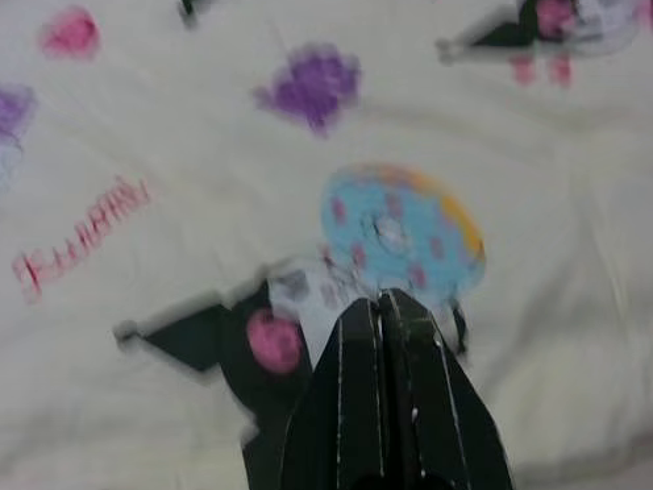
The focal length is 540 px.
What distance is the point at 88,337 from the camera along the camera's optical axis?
1.352ft

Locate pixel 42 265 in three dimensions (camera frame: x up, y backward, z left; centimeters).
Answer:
(-1.7, -46.1, 23.8)

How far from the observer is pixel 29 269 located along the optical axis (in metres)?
0.461

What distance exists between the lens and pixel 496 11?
0.554 m

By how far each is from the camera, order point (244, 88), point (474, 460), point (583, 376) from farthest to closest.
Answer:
point (244, 88) → point (583, 376) → point (474, 460)

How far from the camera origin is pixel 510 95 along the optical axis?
492 millimetres

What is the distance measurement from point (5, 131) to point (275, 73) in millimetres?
277

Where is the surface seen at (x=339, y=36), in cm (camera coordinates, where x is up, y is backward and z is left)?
(21.7, -56.8, -1.3)

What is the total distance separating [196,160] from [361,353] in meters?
0.449

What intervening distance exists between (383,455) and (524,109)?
1.538 ft

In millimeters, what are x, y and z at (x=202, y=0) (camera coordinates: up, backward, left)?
(276, -622, 140)

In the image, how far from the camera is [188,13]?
61.7 cm

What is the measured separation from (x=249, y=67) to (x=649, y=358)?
1.457 ft

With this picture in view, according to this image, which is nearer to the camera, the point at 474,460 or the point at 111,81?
the point at 474,460

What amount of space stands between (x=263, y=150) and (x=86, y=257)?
7.02 inches

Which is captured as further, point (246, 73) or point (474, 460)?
point (246, 73)

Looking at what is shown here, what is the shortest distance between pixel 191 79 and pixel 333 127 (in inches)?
6.65

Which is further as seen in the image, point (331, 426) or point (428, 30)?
point (428, 30)

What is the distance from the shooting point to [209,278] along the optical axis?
42.8 centimetres

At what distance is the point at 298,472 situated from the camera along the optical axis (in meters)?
0.069

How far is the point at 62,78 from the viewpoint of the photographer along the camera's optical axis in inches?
23.17

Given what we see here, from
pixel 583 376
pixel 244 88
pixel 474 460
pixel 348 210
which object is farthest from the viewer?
pixel 244 88

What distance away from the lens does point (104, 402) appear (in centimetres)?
38.3
